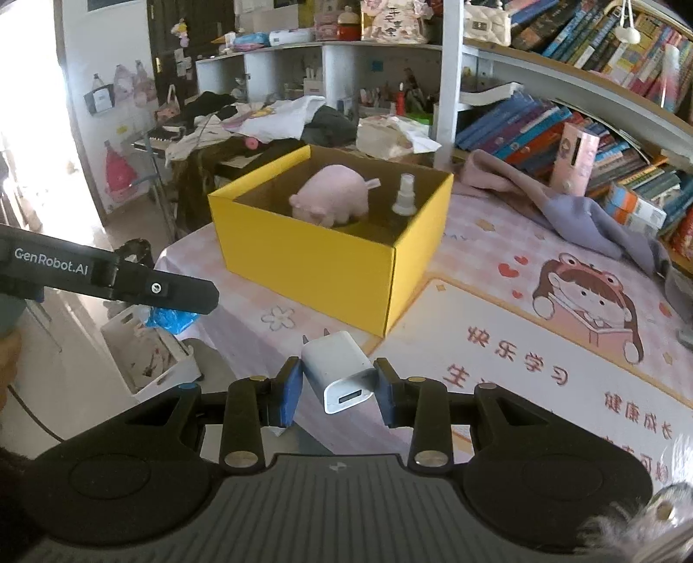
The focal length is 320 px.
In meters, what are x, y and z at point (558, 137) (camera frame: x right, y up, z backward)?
(0.484, 0.329, -0.524)

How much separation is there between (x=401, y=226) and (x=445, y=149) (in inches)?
15.43

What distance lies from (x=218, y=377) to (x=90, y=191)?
2003 millimetres

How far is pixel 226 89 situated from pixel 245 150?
76.8 cm

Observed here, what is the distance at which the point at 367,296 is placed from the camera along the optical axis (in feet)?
1.031

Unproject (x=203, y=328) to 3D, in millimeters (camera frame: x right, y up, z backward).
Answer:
(-203, -60, -464)

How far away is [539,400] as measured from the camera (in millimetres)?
272

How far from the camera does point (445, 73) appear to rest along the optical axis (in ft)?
1.823

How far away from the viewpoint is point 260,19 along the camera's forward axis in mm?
1015

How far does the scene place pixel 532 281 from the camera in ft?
1.343

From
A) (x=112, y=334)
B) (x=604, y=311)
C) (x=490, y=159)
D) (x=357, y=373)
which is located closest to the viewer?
(x=357, y=373)

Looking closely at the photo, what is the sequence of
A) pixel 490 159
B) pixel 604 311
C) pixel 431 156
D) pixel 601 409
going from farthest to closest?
pixel 431 156
pixel 490 159
pixel 604 311
pixel 601 409

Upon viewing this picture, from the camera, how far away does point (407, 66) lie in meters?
0.841

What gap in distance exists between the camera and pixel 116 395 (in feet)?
3.512

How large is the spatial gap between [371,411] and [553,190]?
542 millimetres

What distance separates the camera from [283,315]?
370 mm

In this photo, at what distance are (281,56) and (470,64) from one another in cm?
77.0

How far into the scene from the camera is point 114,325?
113.7cm

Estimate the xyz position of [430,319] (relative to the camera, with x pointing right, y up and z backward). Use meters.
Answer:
(0.109, -0.035, -0.363)

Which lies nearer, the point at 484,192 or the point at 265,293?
the point at 265,293

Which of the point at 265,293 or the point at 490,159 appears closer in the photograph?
the point at 265,293

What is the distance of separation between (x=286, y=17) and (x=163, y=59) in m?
1.418
